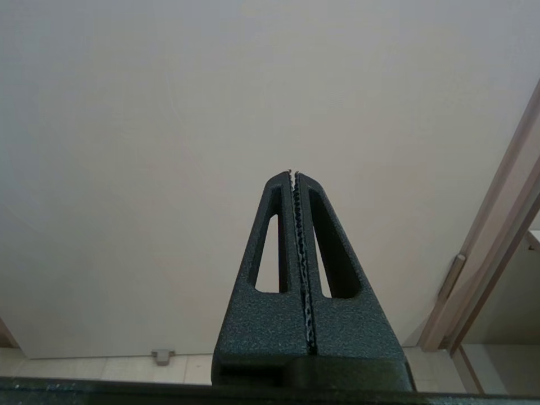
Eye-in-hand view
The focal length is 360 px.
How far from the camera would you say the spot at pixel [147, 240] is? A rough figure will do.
Approximately 24 in
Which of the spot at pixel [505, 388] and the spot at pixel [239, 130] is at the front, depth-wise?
The spot at pixel [239, 130]
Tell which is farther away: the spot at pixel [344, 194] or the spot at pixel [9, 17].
The spot at pixel [344, 194]
